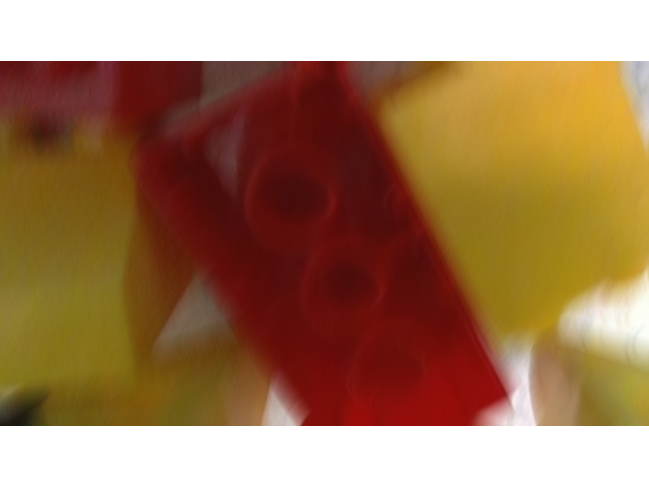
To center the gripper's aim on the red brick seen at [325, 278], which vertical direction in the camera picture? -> up
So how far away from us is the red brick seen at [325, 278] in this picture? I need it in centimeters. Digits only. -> 7.5
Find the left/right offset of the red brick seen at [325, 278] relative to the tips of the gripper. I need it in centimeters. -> left 1.2
